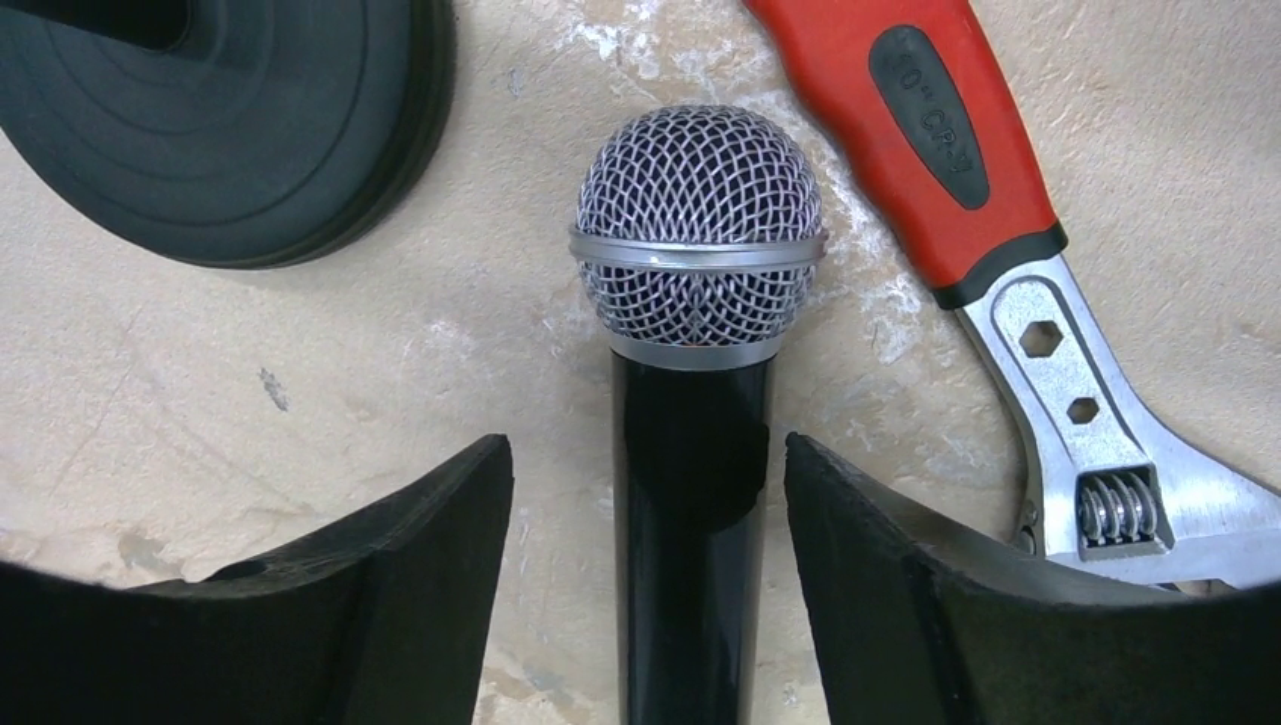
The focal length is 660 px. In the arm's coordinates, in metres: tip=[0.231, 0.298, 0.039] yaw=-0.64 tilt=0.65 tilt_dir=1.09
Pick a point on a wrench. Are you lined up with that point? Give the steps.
Wrench: pixel (1145, 514)
Where the gripper would land if lowered straight down: (644, 487)
Error right in the picture ≈ 0.118 m
Error up in the picture ≈ -0.009 m
Picture right, in the arm's axes = (cos(yaw), sin(yaw)) = (cos(-0.64), sin(-0.64)) = (0.802, -0.597)
Picture up, in the arm's axes = (-sin(yaw), cos(yaw)) = (0.597, 0.802)
Move = error right · picture right + error up · picture up = 0.118 · (0.802, -0.597) + (-0.009) · (0.597, 0.802) = (0.089, -0.078) m
Goal = tip + move = (0.231, 0.298) + (0.089, -0.078) = (0.320, 0.220) m
Distance to move = √(0.089² + (-0.078)²) = 0.118 m
Lined up (within 0.02 m)? 0.118 ≥ 0.02, so no
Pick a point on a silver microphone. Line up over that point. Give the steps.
Silver microphone: pixel (695, 234)
Where the gripper would land if lowered straight down: (644, 487)
Error right in the picture ≈ 0.012 m
Error up in the picture ≈ 0.055 m
Picture right, in the arm's axes = (cos(yaw), sin(yaw)) = (cos(-0.64), sin(-0.64)) = (0.802, -0.597)
Picture up, in the arm's axes = (-sin(yaw), cos(yaw)) = (0.597, 0.802)
Move = error right · picture right + error up · picture up = 0.012 · (0.802, -0.597) + 0.055 · (0.597, 0.802) = (0.042, 0.037) m
Goal = tip + move = (0.231, 0.298) + (0.042, 0.037) = (0.273, 0.335) m
Distance to move = √(0.042² + 0.037²) = 0.056 m
Lined up before the move (within 0.02 m)? 0.056 ≥ 0.02, so no
